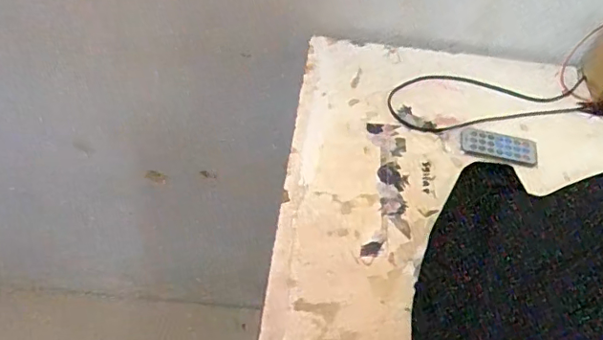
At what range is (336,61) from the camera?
0.69 metres

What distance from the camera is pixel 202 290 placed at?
1.25 metres

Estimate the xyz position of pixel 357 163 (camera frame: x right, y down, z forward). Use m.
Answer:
(0.060, -0.007, 0.572)

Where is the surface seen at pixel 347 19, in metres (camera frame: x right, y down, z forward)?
(0.063, -0.205, 0.729)

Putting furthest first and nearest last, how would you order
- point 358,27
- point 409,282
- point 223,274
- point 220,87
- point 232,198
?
point 223,274, point 232,198, point 220,87, point 358,27, point 409,282

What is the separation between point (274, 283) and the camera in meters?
0.47

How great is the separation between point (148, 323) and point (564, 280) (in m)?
1.02

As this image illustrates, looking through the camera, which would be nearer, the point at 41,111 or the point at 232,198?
the point at 41,111

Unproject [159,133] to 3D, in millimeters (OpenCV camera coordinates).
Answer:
(-247, -64, 966)

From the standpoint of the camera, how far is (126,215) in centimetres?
114.2

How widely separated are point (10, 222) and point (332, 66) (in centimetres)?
82.2

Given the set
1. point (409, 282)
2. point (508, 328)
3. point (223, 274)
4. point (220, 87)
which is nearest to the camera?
point (508, 328)

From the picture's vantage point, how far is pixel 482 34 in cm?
73.2

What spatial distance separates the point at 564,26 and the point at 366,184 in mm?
382

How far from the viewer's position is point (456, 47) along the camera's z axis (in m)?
0.76

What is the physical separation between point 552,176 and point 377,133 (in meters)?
0.20

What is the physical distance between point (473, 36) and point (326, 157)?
12.74 inches

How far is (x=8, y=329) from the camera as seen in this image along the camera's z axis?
1236 millimetres

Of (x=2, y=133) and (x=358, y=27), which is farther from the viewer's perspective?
(x=2, y=133)

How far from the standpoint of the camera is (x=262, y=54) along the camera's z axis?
0.82 metres

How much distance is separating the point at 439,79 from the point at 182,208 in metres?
0.62

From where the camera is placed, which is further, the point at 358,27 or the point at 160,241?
the point at 160,241

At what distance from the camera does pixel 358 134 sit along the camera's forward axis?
0.60m
